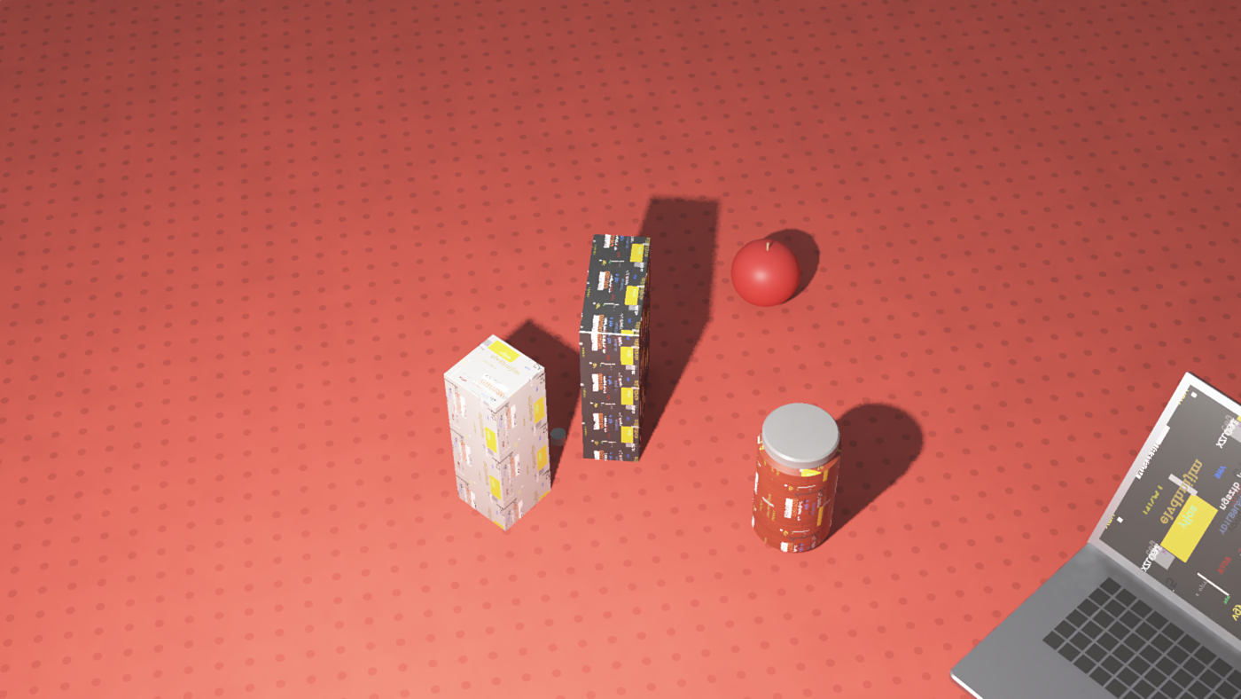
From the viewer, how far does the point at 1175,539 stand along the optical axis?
1763 mm

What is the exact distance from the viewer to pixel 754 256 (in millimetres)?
2028

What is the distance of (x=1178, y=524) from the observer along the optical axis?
1.76m

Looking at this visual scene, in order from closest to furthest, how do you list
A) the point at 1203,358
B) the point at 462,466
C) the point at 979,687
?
the point at 979,687
the point at 462,466
the point at 1203,358

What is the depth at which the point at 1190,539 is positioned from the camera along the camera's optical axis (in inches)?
69.04

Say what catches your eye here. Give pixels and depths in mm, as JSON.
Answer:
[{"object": "jar", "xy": [796, 477], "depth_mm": 1733}]

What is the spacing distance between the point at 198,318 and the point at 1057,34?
1237 mm

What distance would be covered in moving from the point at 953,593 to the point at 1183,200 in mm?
700

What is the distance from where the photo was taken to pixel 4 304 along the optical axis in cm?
208.2

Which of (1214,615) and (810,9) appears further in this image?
(810,9)

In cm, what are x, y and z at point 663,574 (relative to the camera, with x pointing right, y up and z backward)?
(4.5, -23.4, -181.4)

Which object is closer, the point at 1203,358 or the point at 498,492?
the point at 498,492

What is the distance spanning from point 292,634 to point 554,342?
1.563 ft

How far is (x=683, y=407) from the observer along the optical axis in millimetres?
1969

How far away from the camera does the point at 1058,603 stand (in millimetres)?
1773

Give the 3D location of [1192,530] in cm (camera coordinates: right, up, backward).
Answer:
(57.6, -18.2, -175.1)

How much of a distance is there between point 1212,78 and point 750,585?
3.492ft

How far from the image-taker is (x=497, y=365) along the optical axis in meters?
1.74
